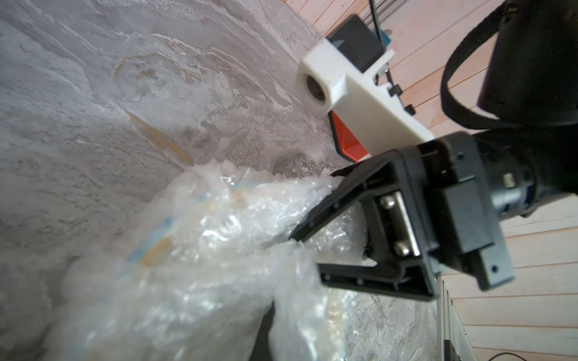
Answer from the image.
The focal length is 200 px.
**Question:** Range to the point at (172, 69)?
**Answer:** Around 0.158 m.

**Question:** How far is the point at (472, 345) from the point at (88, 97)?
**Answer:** Around 0.919 m.

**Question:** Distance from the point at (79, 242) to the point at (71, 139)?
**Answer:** Around 0.049 m.

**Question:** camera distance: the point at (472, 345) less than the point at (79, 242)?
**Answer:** No.

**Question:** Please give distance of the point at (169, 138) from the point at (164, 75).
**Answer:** Around 0.050 m.

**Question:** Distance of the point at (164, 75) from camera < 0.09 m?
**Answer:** No.

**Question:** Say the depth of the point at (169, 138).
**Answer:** Around 0.138 m.

